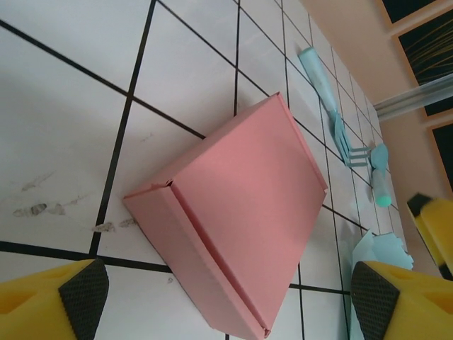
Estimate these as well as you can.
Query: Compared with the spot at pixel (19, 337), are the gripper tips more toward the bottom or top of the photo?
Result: top
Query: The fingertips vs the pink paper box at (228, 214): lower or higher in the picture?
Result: lower
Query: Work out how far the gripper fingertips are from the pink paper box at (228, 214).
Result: 2.4 inches
